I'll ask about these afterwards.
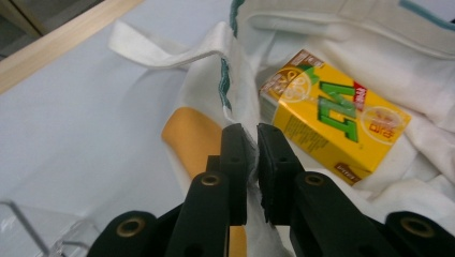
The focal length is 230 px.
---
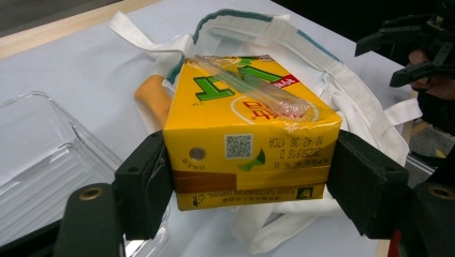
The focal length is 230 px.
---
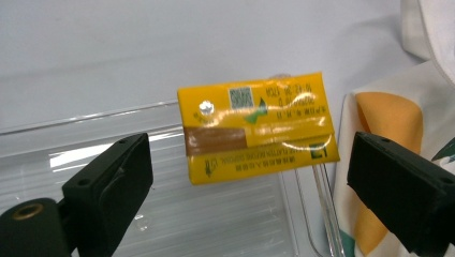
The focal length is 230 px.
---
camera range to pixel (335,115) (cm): 22.7
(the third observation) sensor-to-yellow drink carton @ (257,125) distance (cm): 11.1
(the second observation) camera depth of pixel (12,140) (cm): 24.2
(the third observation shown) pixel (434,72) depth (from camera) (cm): 18.7
